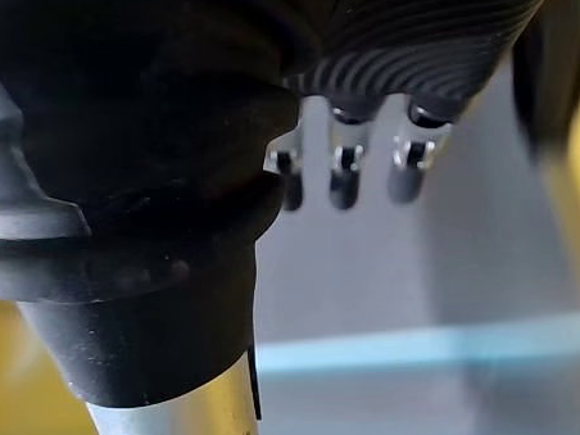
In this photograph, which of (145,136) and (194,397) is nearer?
(145,136)

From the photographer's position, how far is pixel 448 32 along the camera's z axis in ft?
0.283

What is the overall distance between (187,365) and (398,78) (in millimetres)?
84

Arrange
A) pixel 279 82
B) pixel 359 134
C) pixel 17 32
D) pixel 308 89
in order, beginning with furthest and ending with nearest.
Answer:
pixel 359 134, pixel 308 89, pixel 279 82, pixel 17 32

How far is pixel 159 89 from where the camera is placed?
54 mm

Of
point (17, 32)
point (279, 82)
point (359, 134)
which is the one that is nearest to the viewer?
point (17, 32)

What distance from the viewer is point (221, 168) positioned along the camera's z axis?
6.5 cm

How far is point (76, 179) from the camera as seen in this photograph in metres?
0.055

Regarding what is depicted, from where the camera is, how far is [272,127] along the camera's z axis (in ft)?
0.236

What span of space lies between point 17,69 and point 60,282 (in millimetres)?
31

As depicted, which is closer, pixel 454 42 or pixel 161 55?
pixel 161 55

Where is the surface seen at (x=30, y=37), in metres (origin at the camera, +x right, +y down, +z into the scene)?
(-0.029, -0.020, 0.045)

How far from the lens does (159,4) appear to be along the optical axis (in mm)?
47

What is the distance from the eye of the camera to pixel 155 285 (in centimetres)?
6.5

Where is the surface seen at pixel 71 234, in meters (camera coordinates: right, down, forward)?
(-0.034, 0.003, 0.061)

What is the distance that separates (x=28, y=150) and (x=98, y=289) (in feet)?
0.075

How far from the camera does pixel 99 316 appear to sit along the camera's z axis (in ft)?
0.233

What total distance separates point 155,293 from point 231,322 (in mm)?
20

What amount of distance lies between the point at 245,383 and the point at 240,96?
0.068 m

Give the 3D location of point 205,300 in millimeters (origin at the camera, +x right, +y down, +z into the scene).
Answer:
(-17, 17, 76)

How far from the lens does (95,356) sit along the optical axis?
7.6 cm

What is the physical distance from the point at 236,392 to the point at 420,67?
0.295ft

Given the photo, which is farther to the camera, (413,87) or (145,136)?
(413,87)
